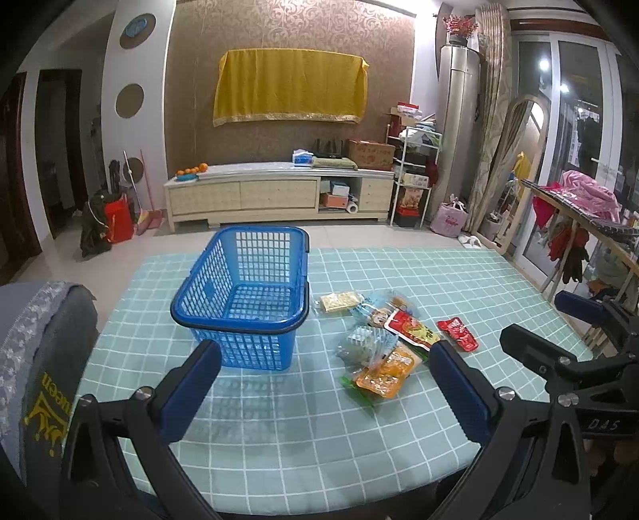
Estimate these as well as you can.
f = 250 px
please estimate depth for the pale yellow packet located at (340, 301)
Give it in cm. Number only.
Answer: 47.0
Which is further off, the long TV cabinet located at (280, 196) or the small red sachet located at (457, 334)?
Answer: long TV cabinet
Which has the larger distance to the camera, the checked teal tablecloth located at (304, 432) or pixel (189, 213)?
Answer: pixel (189, 213)
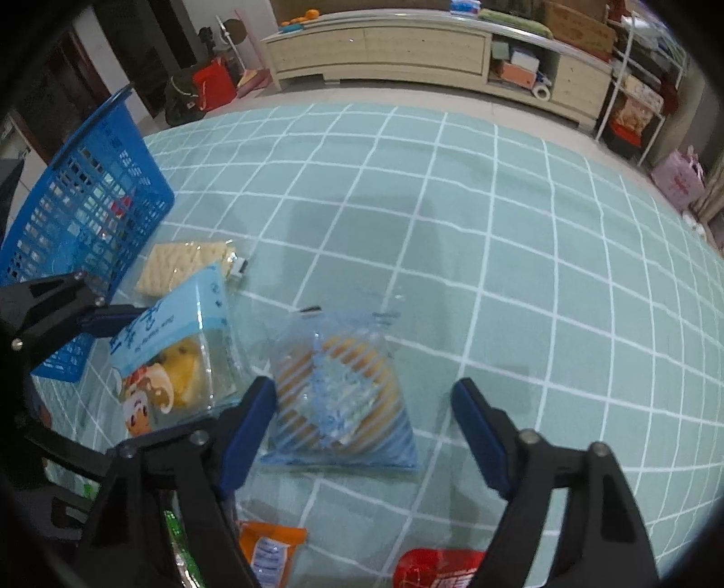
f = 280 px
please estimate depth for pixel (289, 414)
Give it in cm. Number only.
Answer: 10.5
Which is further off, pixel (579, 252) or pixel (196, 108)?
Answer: pixel (196, 108)
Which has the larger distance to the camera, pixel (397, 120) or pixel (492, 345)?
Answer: pixel (397, 120)
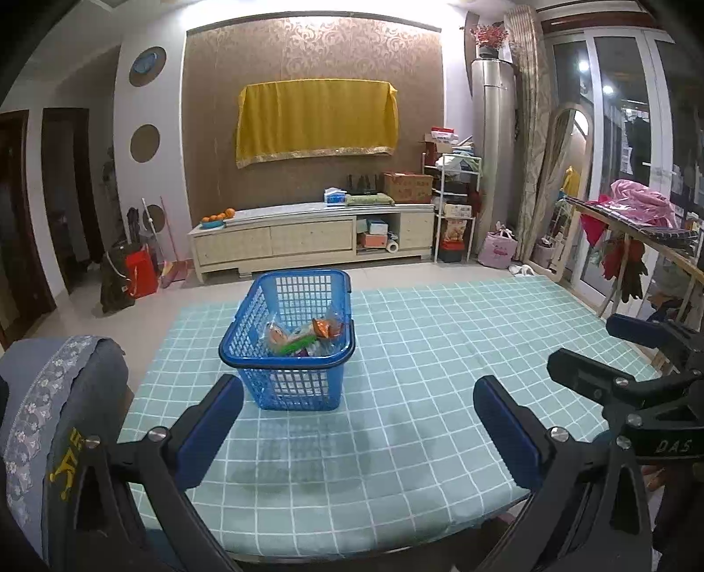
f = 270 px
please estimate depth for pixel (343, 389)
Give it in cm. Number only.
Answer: 41.7
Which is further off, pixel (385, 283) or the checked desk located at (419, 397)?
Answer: pixel (385, 283)
